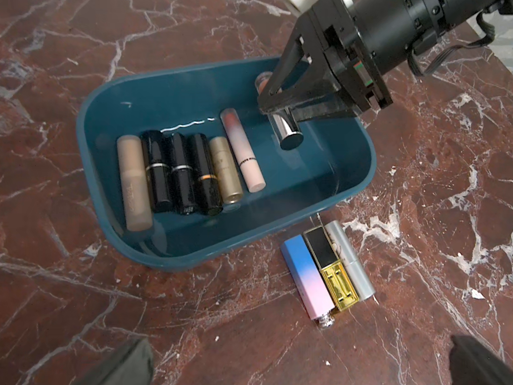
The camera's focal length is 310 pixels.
- What advance is still needed to bring the fingertips level with the lipstick at pixel (289,133)?
- about 199 millimetres
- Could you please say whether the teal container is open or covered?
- The teal container is open at the top.
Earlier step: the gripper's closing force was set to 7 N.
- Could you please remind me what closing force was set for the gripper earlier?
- 7 N
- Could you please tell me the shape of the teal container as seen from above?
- Rectangular with rounded corners
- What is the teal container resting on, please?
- A reddish-brown marbled surface
- is it lined up with the storage box at pixel (326,165) within 40 millimetres or not
Reply YES or NO.
- NO
- How much left-right adjustment before the fingers are lined up with the lipstick at pixel (289,133)?
- 7 millimetres left
